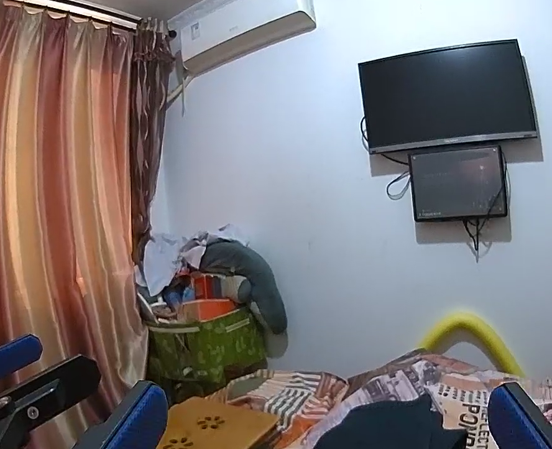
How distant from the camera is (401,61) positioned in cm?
150.2

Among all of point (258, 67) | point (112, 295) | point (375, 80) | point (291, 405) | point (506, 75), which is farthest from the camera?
point (258, 67)

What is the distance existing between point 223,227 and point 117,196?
623 mm

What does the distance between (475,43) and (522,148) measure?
484mm

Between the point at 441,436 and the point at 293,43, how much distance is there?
190.3 cm

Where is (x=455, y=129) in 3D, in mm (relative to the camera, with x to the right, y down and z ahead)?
(703, -404, 1386)

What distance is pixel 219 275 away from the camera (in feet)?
6.174

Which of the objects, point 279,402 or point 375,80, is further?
point 375,80

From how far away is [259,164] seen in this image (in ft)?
6.563

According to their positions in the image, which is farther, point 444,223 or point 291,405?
point 444,223

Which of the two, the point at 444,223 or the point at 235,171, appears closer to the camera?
the point at 444,223

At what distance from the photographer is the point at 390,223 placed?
162.9 centimetres

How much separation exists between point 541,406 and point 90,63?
8.136 feet

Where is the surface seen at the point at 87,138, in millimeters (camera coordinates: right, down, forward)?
(-1011, -484, 1845)

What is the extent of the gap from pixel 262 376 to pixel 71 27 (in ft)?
6.902

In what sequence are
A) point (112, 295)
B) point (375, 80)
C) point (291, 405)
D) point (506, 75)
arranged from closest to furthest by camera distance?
point (291, 405) < point (506, 75) < point (375, 80) < point (112, 295)

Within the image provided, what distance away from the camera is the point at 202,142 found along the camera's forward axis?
7.286ft

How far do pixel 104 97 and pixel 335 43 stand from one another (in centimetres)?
129.2

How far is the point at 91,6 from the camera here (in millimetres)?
1861

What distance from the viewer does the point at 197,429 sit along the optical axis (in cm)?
88.9

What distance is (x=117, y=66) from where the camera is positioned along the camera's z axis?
2.072 m

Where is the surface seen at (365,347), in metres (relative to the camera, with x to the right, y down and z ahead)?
(0.416, 0.574, 1.702)

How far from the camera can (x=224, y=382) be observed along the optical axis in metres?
1.648
